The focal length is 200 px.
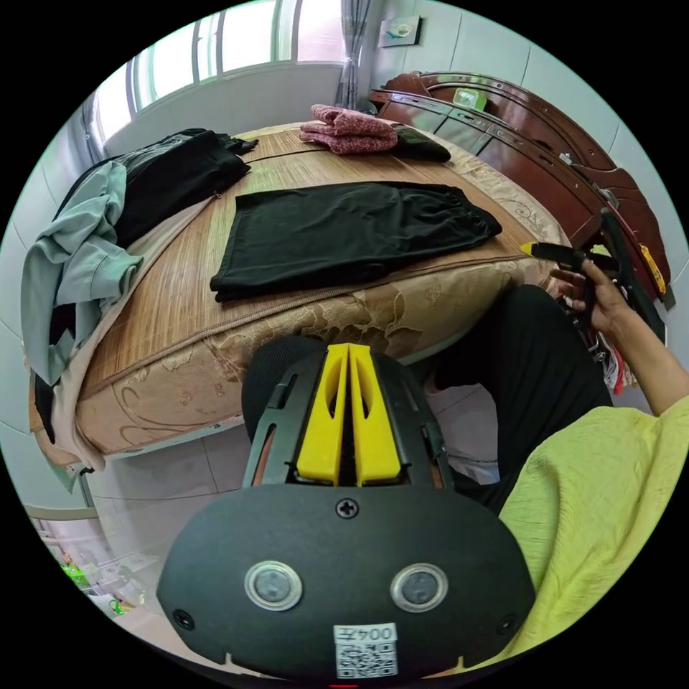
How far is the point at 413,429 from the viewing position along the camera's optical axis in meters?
0.073

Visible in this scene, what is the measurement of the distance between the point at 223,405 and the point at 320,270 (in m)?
0.271

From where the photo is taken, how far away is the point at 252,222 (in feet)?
1.134

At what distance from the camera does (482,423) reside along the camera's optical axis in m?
0.780

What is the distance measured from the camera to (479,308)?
0.382 m

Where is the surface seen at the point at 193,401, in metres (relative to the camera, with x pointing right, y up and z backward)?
(-0.251, -0.084, -0.264)

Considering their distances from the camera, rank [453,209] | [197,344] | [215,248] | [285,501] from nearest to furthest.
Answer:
[285,501]
[197,344]
[215,248]
[453,209]

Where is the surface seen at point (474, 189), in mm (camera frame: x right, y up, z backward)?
(493, 626, -542)

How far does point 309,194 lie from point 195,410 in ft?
1.687

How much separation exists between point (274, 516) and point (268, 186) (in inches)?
25.94

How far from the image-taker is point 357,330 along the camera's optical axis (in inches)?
11.71

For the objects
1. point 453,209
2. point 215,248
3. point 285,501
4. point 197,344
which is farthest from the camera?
point 453,209

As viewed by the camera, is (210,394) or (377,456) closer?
(377,456)

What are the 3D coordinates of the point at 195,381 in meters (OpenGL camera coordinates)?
(-0.226, -0.047, -0.247)

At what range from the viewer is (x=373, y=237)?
33.0cm

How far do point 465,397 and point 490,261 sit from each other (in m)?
0.662

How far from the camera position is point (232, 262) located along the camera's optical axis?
29.4cm

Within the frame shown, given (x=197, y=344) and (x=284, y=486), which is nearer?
(x=284, y=486)

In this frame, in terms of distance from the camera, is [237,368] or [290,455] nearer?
[290,455]

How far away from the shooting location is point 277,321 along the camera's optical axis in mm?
261

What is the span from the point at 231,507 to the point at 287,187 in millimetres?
625

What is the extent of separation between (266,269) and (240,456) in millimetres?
738

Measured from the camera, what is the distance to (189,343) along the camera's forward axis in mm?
235
